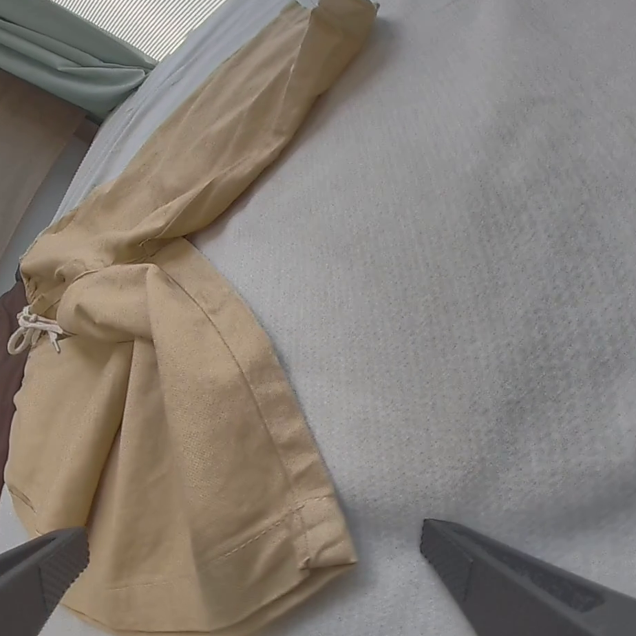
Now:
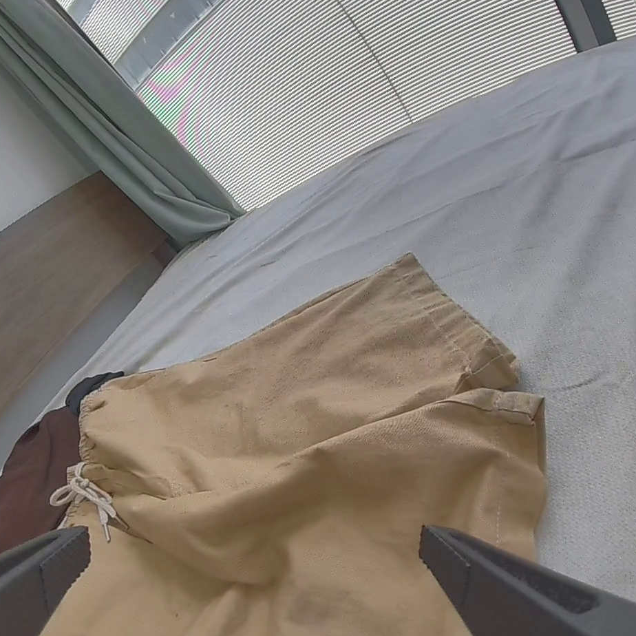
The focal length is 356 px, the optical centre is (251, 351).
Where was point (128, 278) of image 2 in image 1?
[56, 164]
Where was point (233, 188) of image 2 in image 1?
[144, 45]
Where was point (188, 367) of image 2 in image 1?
[108, 182]
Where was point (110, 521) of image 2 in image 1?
[58, 337]
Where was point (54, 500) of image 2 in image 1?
[12, 348]
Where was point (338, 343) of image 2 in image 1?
[228, 87]
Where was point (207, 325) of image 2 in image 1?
[127, 153]
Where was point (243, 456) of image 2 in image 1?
[152, 210]
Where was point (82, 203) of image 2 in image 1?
out of view
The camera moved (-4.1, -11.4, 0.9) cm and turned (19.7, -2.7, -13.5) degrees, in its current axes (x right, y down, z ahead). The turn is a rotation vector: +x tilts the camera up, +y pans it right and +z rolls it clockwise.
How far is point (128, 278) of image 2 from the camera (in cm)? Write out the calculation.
Match in image 1: (56, 164)
Lens distortion: too large to triangulate
Estimated depth: about 124.9 cm
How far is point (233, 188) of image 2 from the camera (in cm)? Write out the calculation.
Match in image 1: (144, 45)
Lens distortion: too large to triangulate
Estimated depth: about 126.7 cm
